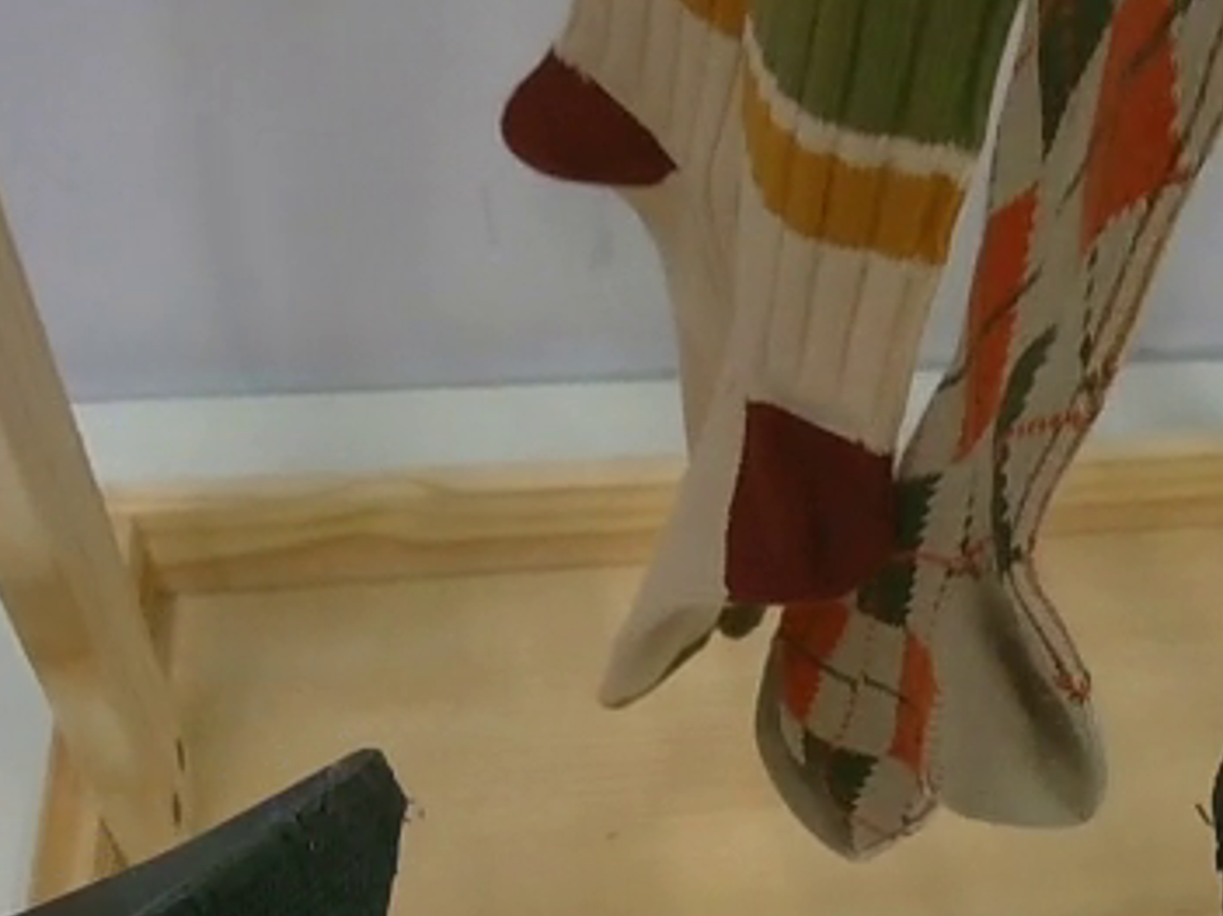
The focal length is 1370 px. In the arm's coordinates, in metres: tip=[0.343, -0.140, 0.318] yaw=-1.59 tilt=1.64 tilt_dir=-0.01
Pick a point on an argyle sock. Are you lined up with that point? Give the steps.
Argyle sock: at (1019, 510)
Spot straight below the gripper: below the picture
Offset right in the picture ≈ 0.042 m
Offset up in the picture ≈ 0.082 m
Picture right, in the arm's axes = (cos(yaw), sin(yaw)) = (cos(-1.59), sin(-1.59)) = (-0.019, -1.000)
Picture up, in the arm's axes = (-sin(yaw), cos(yaw)) = (1.000, -0.019)
Move = offset right × picture right + offset up × picture up = 0.042 × (-0.019, -1.000) + 0.082 × (1.000, -0.019) = (0.081, -0.044) m
Goal = tip + move = (0.343, -0.140) + (0.081, -0.044) = (0.424, -0.184) m
Distance to move = √(0.081² + (-0.044)²) = 0.092 m
Lined up (within 0.02 m)? 0.092 ≥ 0.02, so no
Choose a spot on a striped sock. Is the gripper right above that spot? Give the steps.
Striped sock: at (810, 95)
Spot straight below the gripper: below the picture
Offset right in the picture ≈ 0.000 m
Offset up in the picture ≈ 0.134 m
Picture right, in the arm's axes = (cos(yaw), sin(yaw)) = (cos(-1.59), sin(-1.59)) = (-0.019, -1.000)
Picture up, in the arm's axes = (-sin(yaw), cos(yaw)) = (1.000, -0.019)
Move = offset right × picture right + offset up × picture up = 0.000 × (-0.019, -1.000) + 0.134 × (1.000, -0.019) = (0.134, -0.003) m
Goal = tip + move = (0.343, -0.140) + (0.134, -0.003) = (0.477, -0.143) m
Distance to move = √(0.134² + (-0.003)²) = 0.134 m
Lined up (within 0.02 m)? 0.134 ≥ 0.02, so no
